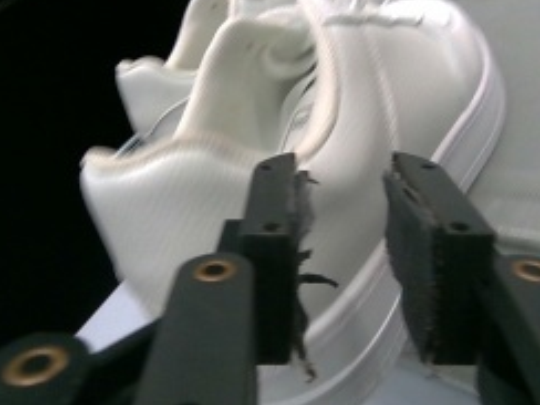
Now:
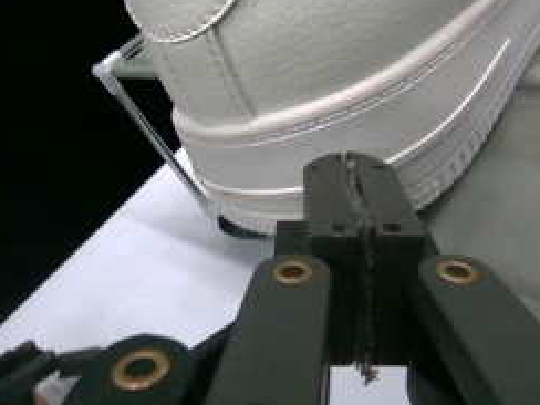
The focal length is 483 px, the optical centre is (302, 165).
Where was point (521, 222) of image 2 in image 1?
hidden
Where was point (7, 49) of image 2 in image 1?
[5, 128]
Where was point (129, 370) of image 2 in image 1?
on the gripper
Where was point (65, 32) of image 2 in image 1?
[59, 107]
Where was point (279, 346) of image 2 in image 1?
on the gripper
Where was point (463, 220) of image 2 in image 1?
hidden
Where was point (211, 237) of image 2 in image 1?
hidden
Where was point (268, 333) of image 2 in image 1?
on the gripper
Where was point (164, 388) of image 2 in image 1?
on the gripper
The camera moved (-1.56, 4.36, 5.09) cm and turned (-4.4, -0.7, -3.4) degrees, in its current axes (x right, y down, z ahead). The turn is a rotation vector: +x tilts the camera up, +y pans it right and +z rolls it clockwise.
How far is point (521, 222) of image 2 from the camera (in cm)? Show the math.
Match in image 1: hidden, so can't triangulate
Estimated depth ≈ 34.2 cm
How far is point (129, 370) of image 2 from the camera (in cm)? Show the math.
Match in image 1: it moves with the camera, so can't triangulate
Estimated depth ≈ 5.5 cm
